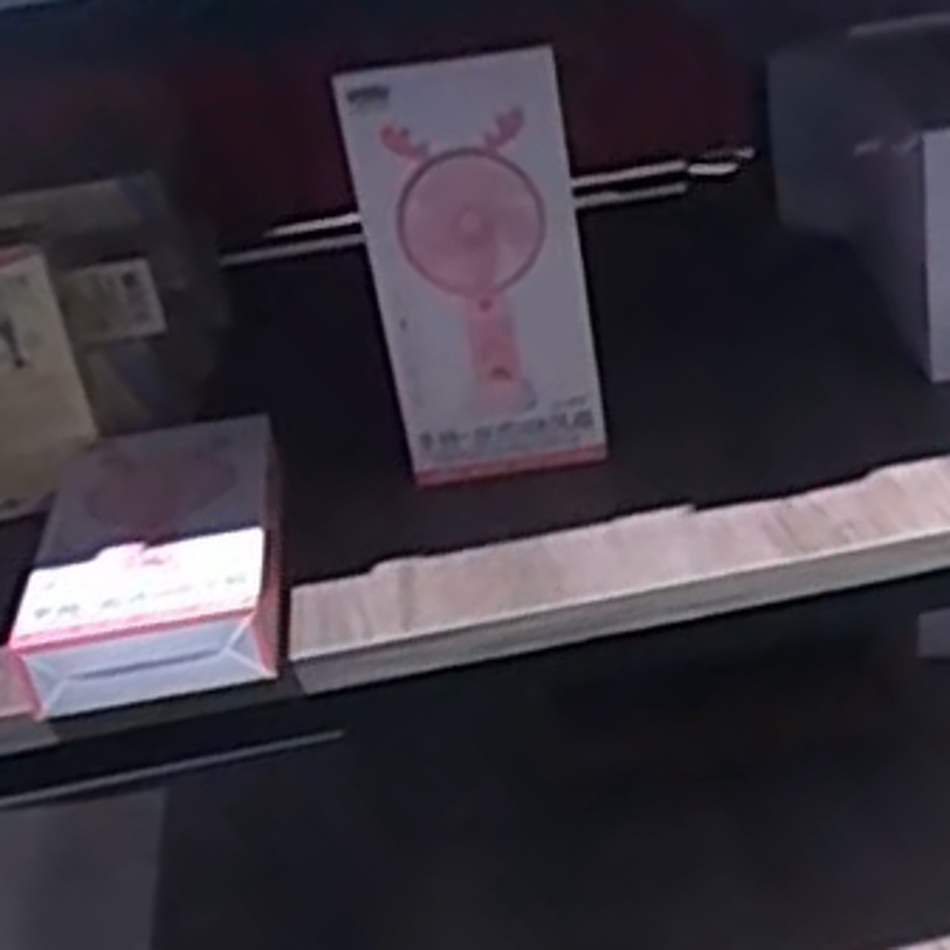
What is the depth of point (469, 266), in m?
0.896
